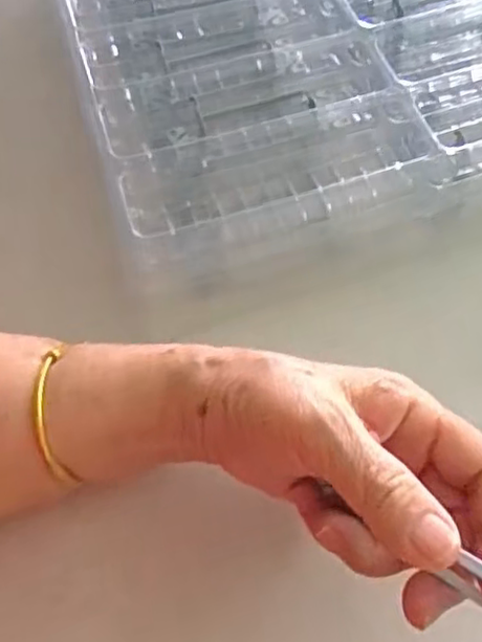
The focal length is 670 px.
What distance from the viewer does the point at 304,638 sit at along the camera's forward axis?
0.340m

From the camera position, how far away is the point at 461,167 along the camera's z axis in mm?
367

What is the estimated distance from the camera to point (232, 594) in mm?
348

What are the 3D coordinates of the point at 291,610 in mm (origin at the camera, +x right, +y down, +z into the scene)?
(25, 133, 344)

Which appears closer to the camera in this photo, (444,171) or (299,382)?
(299,382)

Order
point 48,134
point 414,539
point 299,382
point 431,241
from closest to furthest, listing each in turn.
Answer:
point 414,539 → point 299,382 → point 431,241 → point 48,134

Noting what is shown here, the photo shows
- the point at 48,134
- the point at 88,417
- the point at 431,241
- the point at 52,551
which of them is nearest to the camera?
the point at 88,417

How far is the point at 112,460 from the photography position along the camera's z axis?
331 millimetres

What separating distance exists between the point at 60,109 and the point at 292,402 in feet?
1.114

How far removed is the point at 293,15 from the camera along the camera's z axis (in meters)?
0.427

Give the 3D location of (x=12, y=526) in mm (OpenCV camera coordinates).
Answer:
(-111, 97, 356)

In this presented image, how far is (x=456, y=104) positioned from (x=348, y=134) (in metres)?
0.074

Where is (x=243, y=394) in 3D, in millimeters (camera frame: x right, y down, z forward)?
(2, 30, 297)

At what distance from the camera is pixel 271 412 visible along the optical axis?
28.1 cm

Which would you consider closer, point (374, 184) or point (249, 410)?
point (249, 410)

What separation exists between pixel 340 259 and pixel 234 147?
0.101 m

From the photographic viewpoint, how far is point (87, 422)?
1.062 feet

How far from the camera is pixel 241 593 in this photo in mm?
348

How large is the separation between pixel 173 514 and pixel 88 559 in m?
0.045

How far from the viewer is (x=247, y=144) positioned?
375 mm

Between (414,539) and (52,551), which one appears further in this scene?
(52,551)

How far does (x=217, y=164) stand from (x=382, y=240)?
120mm

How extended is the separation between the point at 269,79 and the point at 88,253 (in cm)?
23.5
